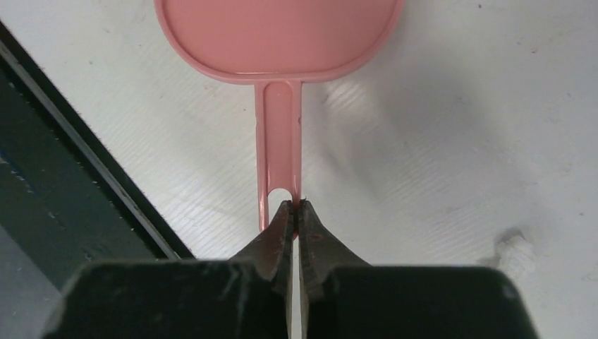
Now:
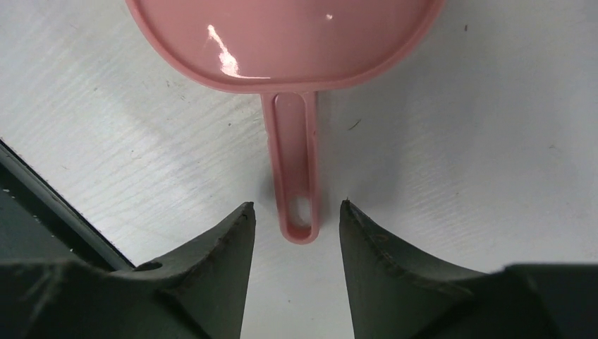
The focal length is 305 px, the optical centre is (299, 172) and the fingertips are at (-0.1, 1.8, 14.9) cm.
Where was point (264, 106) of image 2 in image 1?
[256, 95]
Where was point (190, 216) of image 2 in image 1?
[218, 186]
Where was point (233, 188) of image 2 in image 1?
[248, 158]
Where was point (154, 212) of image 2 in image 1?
[194, 185]
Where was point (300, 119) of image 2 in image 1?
[287, 107]
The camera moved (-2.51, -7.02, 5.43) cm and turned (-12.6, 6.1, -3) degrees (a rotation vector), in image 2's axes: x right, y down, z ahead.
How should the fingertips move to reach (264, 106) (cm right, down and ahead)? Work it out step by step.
Match in image 1: (256, 95)
Lens distortion: small
With the camera's turn undone = (256, 95) rotated by (12.6, -6.1, 3) degrees = (223, 12)
Parallax in y = 12 - 106 = -94 px
Pixels from centre = 12 - 172 = -160 px
Depth = (focal length × move down - pixels from centre × move ahead) / parallax = (305 × (-7.02) - (-160) × 5.43) / (-94) = (-2141.1 - (-868.8)) / (-94) = -1272.3 / (-94) = 13.5 cm
Right of the camera = (x - centre x) × depth / focal length = (264 - 299) × 13.5 / 305 = -1.5 cm
Down from the camera = (y - centre y) × depth / focal length = (106 - 172) × 13.5 / 305 = -2.9 cm
From the fingertips = (right, down, depth) - fingertips = (-1.5, -2.9, 13.5) - (-0.1, 1.8, 14.9) = (-1.4, -4.7, -1.4) cm
Between the fingers? no
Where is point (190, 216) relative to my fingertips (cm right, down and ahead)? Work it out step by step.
Match in image 1: (218, 186)
Lens distortion: small
With the camera's turn undone = (218, 186) rotated by (12.6, -6.1, 3) degrees = (181, 112)
Parallax in y = 112 - 216 = -104 px
Pixels from centre = 112 - 172 = -60 px
Depth = (focal length × move down - pixels from centre × move ahead) / parallax = (305 × (-7.02) - (-60) × 5.43) / (-104) = (-2141.1 - (-325.8)) / (-104) = -1815.3 / (-104) = 17.5 cm
Right of the camera = (x - centre x) × depth / focal length = (190 - 299) × 17.5 / 305 = -6.3 cm
Down from the camera = (y - centre y) × depth / focal length = (216 - 172) × 17.5 / 305 = 2.5 cm
From the fingertips = (right, down, depth) - fingertips = (-6.3, 2.5, 17.5) - (-0.1, 1.8, 14.9) = (-6.2, 0.7, 2.6) cm
Between the fingers? no
